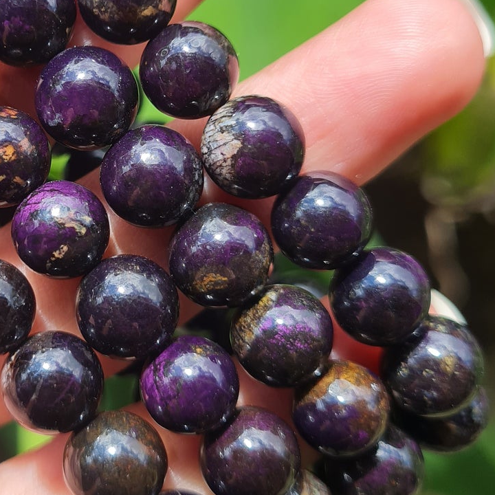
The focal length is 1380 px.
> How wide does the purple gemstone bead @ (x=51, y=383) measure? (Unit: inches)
Around 0.4 inches.
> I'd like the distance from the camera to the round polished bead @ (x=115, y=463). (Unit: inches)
Around 5.2 inches.
